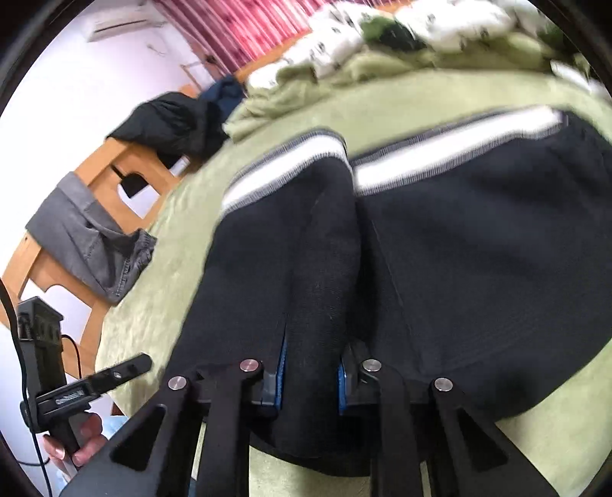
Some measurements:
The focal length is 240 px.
From the camera's viewpoint, is the white striped waistband seen at x=451, y=153 closer in than the black pants seen at x=459, y=245? True or false?
=> False.
0.17 m: is pixel x=327, y=325 farther than that from the camera? True or false?
=> False.
Depth-wise, pixel x=399, y=244 or pixel x=432, y=140: which comes first? Reply in plain English.
=> For pixel x=399, y=244 versus pixel x=432, y=140, closer to the camera is pixel x=399, y=244.
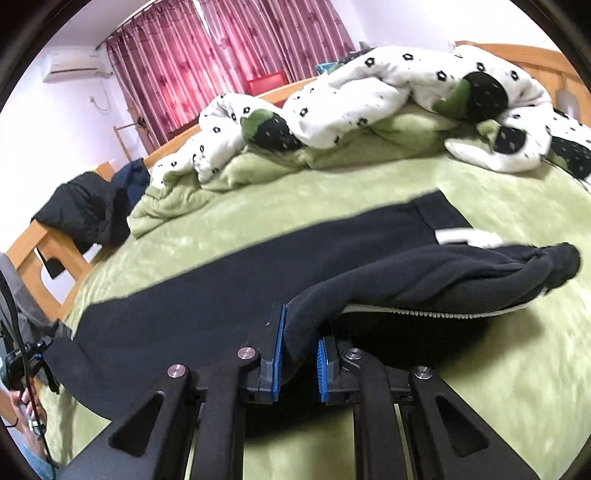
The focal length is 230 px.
From the camera's viewpoint, is the rumpled white quilt seen at x=350, y=103 closer in than pixel x=388, y=427? True or false?
=> False.
0.047 m: is pixel x=259, y=337 farther than that from the camera? True or false?
=> True.
Depth-wise, pixel x=285, y=199 or the black pants seen at x=191, y=295: which comes first? Reply in plain English.
=> For pixel x=285, y=199 versus the black pants seen at x=191, y=295, closer to the camera is the black pants seen at x=191, y=295.
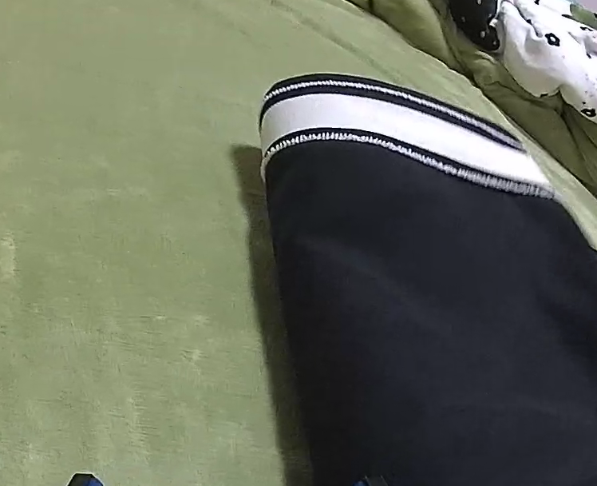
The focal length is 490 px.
From the camera's viewpoint, is pixel x=377, y=237 closer in than the rumpled floral quilt seen at x=580, y=44? True or false?
=> True.
0.4 m: is pixel x=133, y=330 farther than that from the camera? True or false?
=> False.
Depth-wise, pixel x=77, y=434 or pixel x=243, y=225: which comes first? Reply in plain English.
=> For pixel x=77, y=434 versus pixel x=243, y=225, closer to the camera is pixel x=77, y=434.
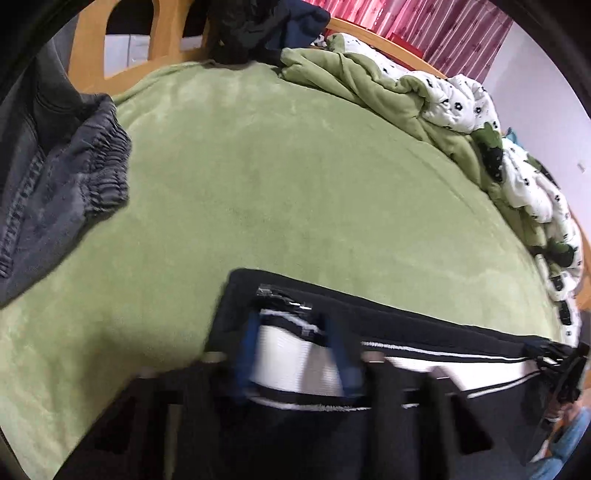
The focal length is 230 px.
From the camera's viewpoint, is pixel x=308, y=161 closer in than the crumpled green blanket seen at x=354, y=74? True or false?
=> True.
0.19 m: is pixel x=340, y=175 farther than that from the camera? True or false?
=> True.
Depth-wise, pixel x=316, y=71 or pixel x=237, y=263: which comes first? Reply in plain English.
=> For pixel x=316, y=71 versus pixel x=237, y=263, closer to the camera is pixel x=237, y=263.
